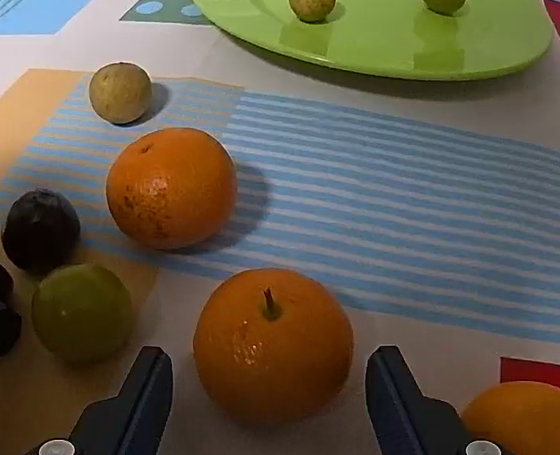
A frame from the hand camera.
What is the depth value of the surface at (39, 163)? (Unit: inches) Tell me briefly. Approximately 7.4 inches.
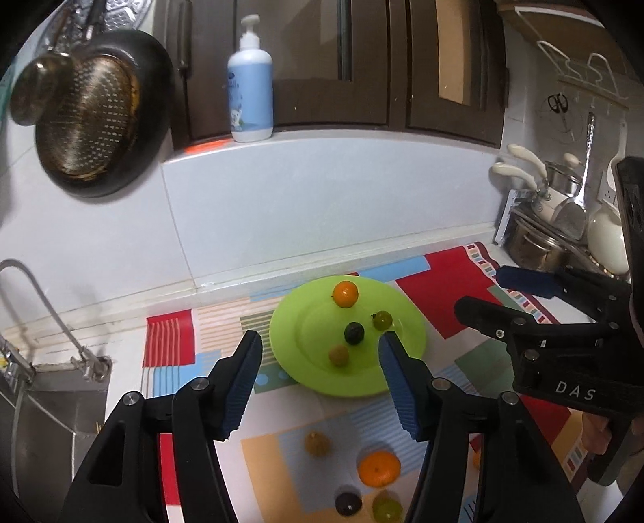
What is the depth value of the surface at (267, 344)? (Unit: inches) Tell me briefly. Approximately 12.9 inches.
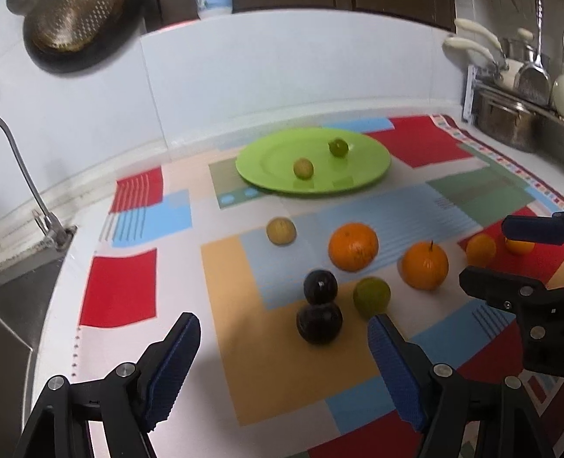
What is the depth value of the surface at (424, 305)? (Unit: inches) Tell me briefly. Approximately 7.2 inches.
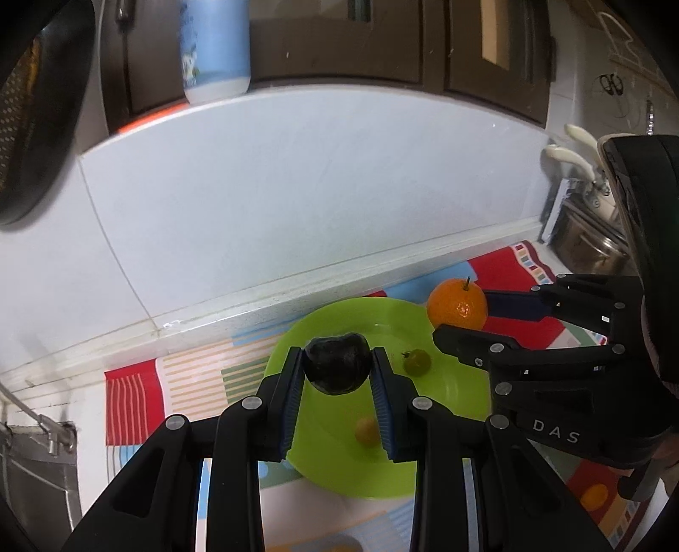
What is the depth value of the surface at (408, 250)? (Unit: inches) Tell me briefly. Approximately 12.8 inches.
